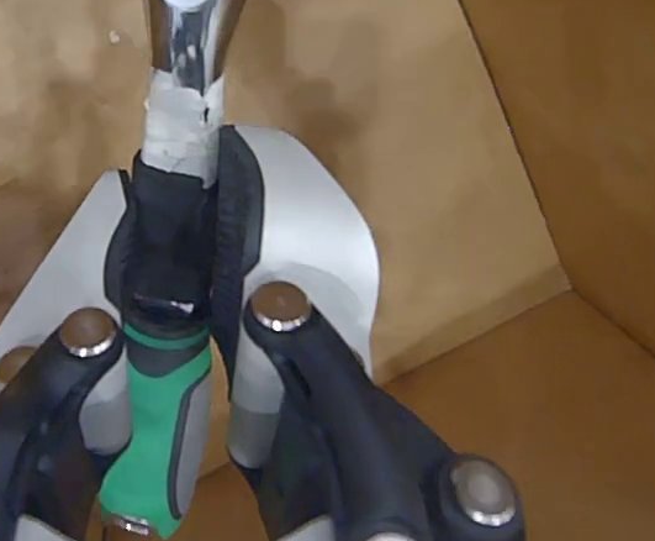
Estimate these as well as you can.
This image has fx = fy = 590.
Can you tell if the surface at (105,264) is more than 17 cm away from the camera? no
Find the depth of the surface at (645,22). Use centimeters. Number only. 12.5
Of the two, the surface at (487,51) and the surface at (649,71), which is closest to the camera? surface at (649,71)
